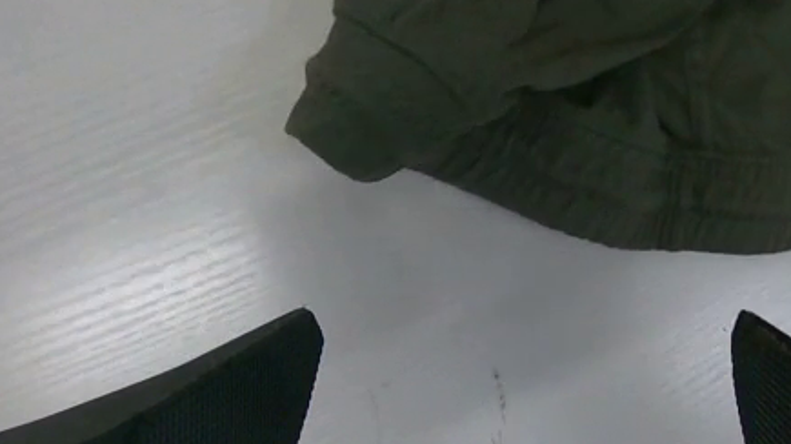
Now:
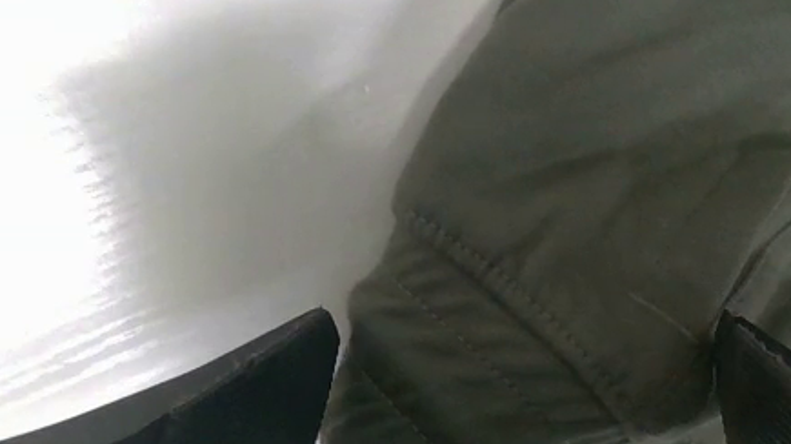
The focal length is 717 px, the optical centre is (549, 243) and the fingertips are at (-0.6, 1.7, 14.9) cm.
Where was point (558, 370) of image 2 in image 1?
[427, 76]
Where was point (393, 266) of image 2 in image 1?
[335, 42]
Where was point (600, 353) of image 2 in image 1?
[451, 68]
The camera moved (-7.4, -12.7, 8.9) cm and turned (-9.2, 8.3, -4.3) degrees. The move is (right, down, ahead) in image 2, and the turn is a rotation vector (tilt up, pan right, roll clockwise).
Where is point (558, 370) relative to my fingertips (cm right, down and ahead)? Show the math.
Same point in image 1: (427, 76)
Lens distortion: small
Without the rotation = (427, 76) rotated by (9.2, -8.3, 4.3) degrees = (325, -74)
Shift in y = -74 - 370 = -444 px
Pixels from centre = -74 - 243 = -317 px
Depth = (focal length · move down - pixels from centre · move ahead) / shift = (717 · (-12.7) - (-317) · 8.9) / (-444) = (-9105.9 - (-2821.3)) / (-444) = -6284.6 / (-444) = 14.2 cm
Right of the camera = (x - centre x) · depth / focal length = (558 - 549) · 14.2 / 717 = 0.2 cm
Down from the camera = (y - centre y) · depth / focal length = (370 - 243) · 14.2 / 717 = 2.5 cm
From the fingertips = (right, down, depth) - fingertips = (0.2, 2.5, 14.2) - (-0.6, 1.7, 14.9) = (0.8, 0.8, -0.7) cm
Is that point where the fingertips would close? yes
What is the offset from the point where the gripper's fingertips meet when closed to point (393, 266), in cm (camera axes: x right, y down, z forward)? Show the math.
Same point in image 1: (335, 42)
Lens distortion: small
Without the rotation = (335, 42) rotated by (9.2, -8.3, 4.3) degrees = (220, -127)
Shift in y = -127 - 266 = -393 px
Pixels from centre = -127 - 243 = -370 px
Depth = (focal length · move down - pixels from centre · move ahead) / shift = (717 · (-12.7) - (-370) · 8.9) / (-393) = (-9105.9 - (-3293)) / (-393) = -5812.9 / (-393) = 14.8 cm
Right of the camera = (x - centre x) · depth / focal length = (393 - 549) · 14.8 / 717 = -3.2 cm
Down from the camera = (y - centre y) · depth / focal length = (266 - 243) · 14.8 / 717 = 0.5 cm
From the fingertips = (right, down, depth) - fingertips = (-3.2, 0.5, 14.8) - (-0.6, 1.7, 14.9) = (-2.6, -1.2, -0.1) cm
Is that point where the fingertips would close? maybe
